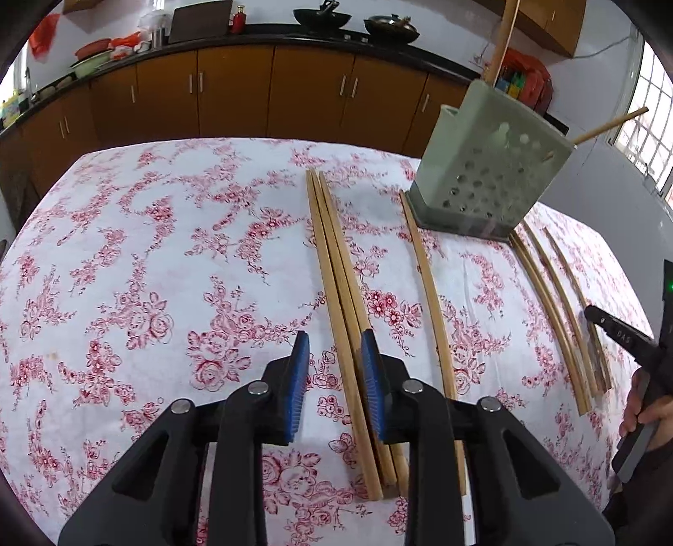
In terms of distance from the camera, by what margin does the spot at (x=370, y=170) exceed the spot at (x=316, y=240), in centimeters? Answer in JSON. Answer: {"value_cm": 8.4}
how far is it the spot at (x=403, y=341) to the spot at (x=350, y=257)
Report lengths in centimeters. Answer in JSON. Answer: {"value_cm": 7.3}
What's the range from the camera to the spot at (x=247, y=210), in centimeters? Answer in JSON. Answer: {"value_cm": 20.3}
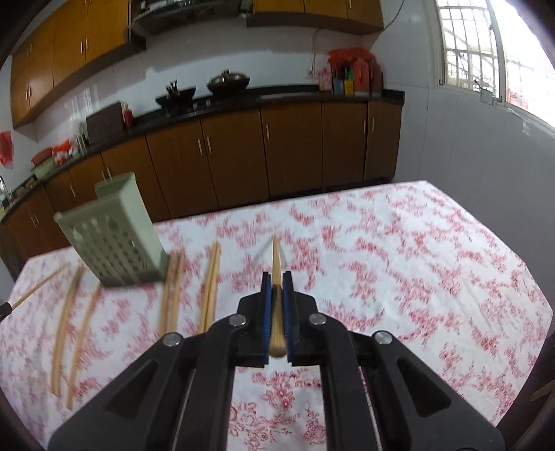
In terms of distance from the camera, by what margin does the spot at (x=148, y=98) exceed the spot at (x=321, y=287), in centimeters? Answer in JSON. Answer: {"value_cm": 110.8}
how far is it the spot at (x=321, y=287) to the spot at (x=179, y=240)
Report lengths in centimeters. Answer in JSON. Answer: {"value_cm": 24.9}
What's the range from the camera to the spot at (x=285, y=294), in centimeters? Answer in JSON. Answer: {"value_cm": 9.9}
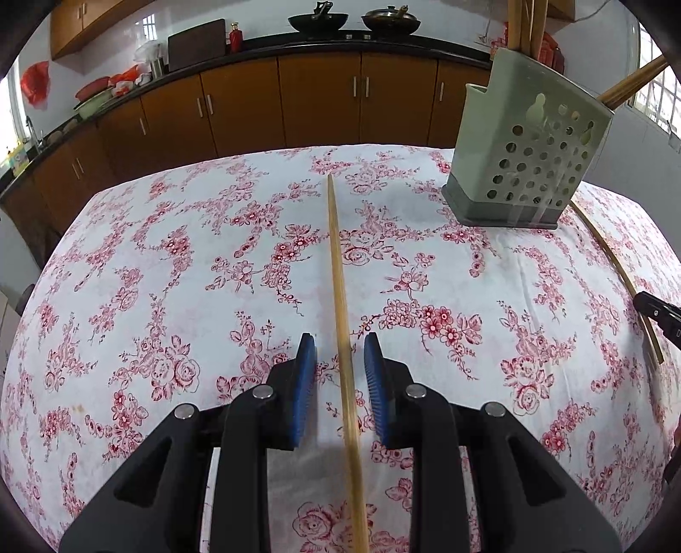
In terms of distance from the camera, by what margin does the spot at (x=207, y=83) exceed the spot at (x=178, y=212), in centimeters? Answer in JSON. Answer: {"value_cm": 67.4}
how far is it the spot at (x=405, y=476) to the spot at (x=207, y=83)
Report lengths in centimeters. Answer in JSON. Answer: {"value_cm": 145.2}
What's the range from the camera to the spot at (x=158, y=302), in centimeters? Answer in JSON. Answer: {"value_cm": 14.8}
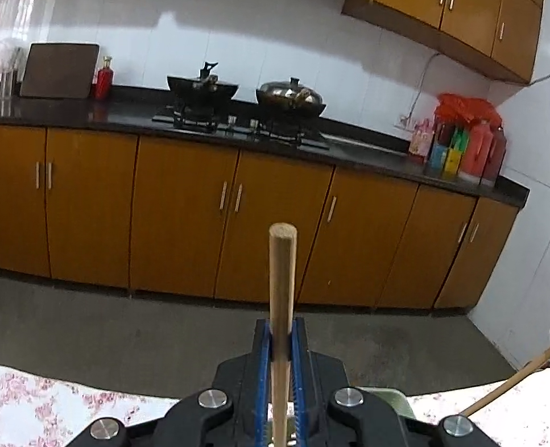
how far is it the spot at (x=391, y=135) to the spot at (x=48, y=307)
Report lengths in centimeters. Answer in JSON. Answer: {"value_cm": 201.9}
What's the range from the camera to the spot at (x=69, y=425), in centimeters? Answer in JSON. Answer: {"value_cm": 27.9}
